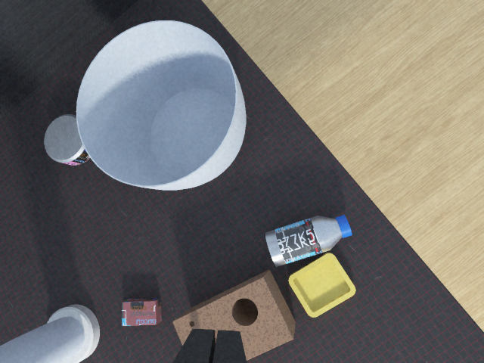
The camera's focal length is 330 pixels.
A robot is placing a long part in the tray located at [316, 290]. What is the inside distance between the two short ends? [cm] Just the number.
6.4
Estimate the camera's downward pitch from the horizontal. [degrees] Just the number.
77
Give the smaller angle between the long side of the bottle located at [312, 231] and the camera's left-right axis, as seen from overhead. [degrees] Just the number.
18
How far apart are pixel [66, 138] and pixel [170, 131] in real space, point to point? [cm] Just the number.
17.9
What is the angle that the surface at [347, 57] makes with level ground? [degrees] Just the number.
0
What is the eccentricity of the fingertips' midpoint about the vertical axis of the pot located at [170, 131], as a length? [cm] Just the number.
23.8
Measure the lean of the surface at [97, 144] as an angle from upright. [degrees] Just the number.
2
